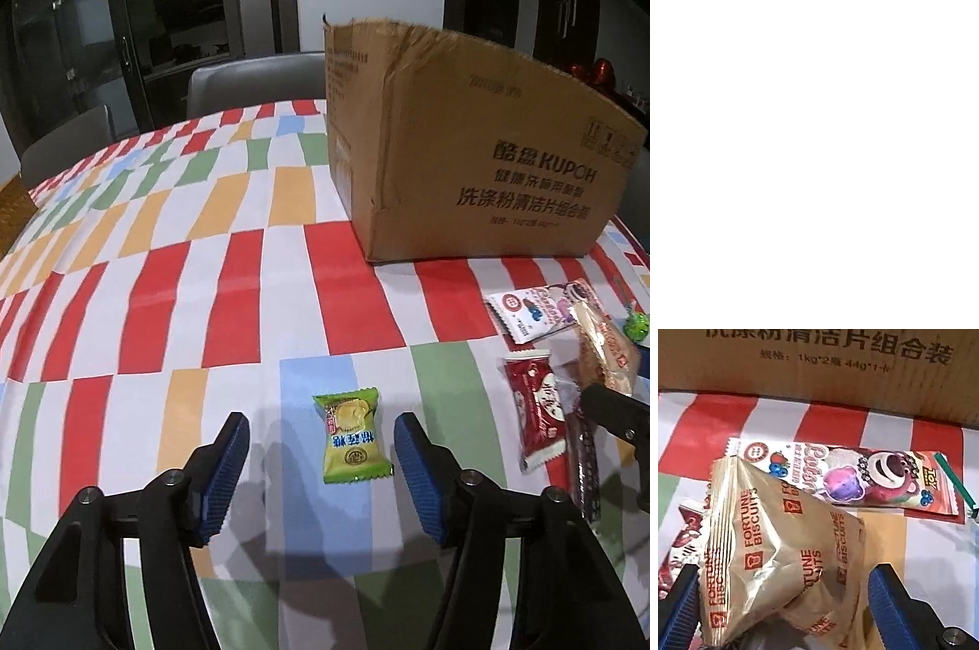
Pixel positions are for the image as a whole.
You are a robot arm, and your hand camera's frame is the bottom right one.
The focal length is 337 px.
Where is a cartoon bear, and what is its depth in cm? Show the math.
Position in the image: (853, 481)
Endpoints: (841, 467), (847, 503)
Apparent size = sqrt((847 - 841)^2 + (503 - 467)^2) = 36 px
True size: about 1.8 cm
Distance = focal length * true size / apparent size = 337 * 1.8 / 36 = 16.9 cm
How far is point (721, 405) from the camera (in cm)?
21.0
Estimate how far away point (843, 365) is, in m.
0.175
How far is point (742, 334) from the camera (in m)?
0.167
